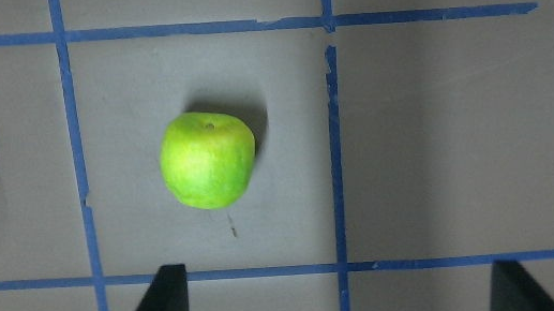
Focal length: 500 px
the apple at 207,147 side-to-side offset relative to the gripper = left: 8.5 centimeters
TCP advance needed to reach the apple at 207,147 = 22.7 centimeters
